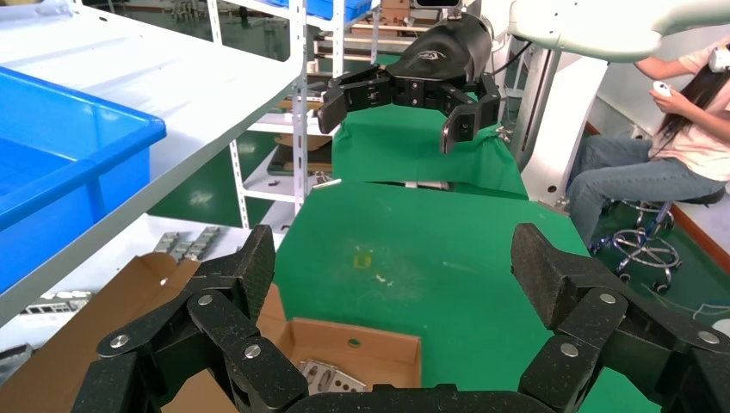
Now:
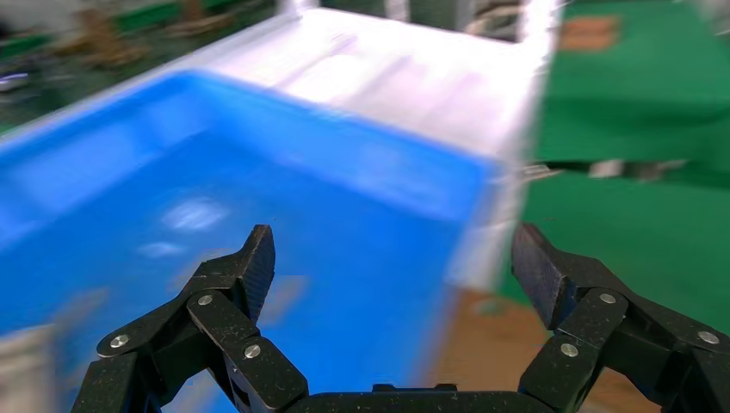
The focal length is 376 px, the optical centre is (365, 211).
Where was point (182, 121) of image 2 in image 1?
out of view
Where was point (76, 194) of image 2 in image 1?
out of view
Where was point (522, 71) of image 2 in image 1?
[276, 80]
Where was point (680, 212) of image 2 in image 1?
[428, 209]
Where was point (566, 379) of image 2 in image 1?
on the gripper
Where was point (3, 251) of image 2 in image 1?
out of view
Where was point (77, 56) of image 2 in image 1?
out of view
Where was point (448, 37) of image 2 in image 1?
[220, 49]
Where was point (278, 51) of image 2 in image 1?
[20, 38]
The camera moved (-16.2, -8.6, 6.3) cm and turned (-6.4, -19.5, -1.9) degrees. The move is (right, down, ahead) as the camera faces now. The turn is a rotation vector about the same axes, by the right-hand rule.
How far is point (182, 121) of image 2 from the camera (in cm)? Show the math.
Same point in image 1: out of view, so can't triangulate
Depth by eye ≈ 40.9 cm
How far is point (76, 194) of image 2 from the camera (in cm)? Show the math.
Same point in image 1: out of view, so can't triangulate
Depth by eye ≈ 33.7 cm
